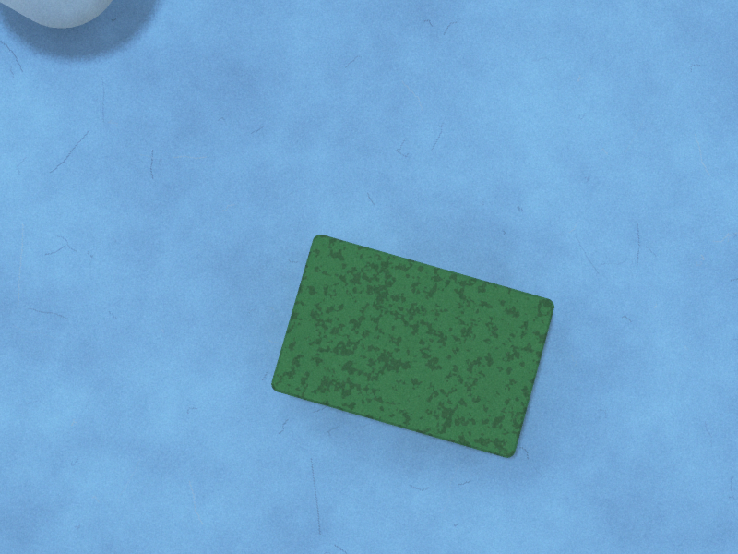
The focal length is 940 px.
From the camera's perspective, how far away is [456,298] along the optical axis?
386mm

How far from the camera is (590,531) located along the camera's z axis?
41.2 cm

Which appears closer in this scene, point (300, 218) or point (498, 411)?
point (498, 411)

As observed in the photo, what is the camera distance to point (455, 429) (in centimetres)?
38.2

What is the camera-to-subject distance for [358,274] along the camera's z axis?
386 millimetres

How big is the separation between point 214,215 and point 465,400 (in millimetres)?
139

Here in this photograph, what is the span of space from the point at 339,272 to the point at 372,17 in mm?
124

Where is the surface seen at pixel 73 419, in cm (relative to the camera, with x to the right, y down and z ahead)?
(-13.1, 6.3, 41.6)

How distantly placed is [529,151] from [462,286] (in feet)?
0.258

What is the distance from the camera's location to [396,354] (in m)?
0.384

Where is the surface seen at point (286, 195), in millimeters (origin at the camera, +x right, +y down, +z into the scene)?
(-37, -37, 423)

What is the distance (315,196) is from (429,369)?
0.318 ft

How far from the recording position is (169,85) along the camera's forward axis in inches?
16.78

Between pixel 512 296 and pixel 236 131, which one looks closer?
pixel 512 296

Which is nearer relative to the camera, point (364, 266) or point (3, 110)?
point (364, 266)

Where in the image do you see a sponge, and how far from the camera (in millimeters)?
(413, 345), 384 millimeters

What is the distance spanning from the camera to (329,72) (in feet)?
1.399

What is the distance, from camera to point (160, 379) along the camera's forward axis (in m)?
0.417
